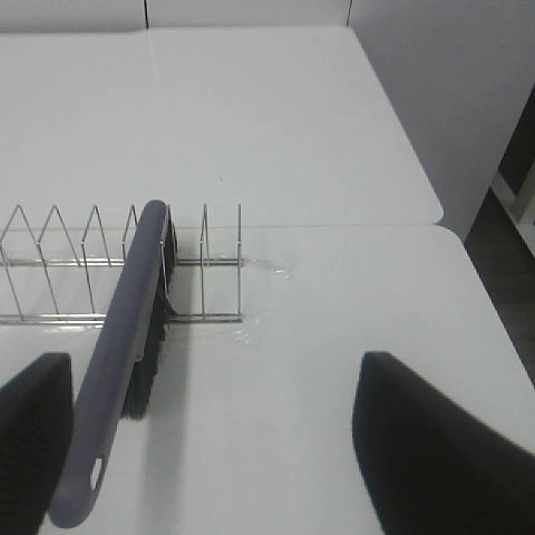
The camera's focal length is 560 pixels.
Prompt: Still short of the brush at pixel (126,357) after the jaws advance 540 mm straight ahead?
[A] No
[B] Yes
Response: [A]

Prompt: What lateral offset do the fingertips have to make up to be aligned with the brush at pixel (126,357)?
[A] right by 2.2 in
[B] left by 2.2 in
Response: [B]

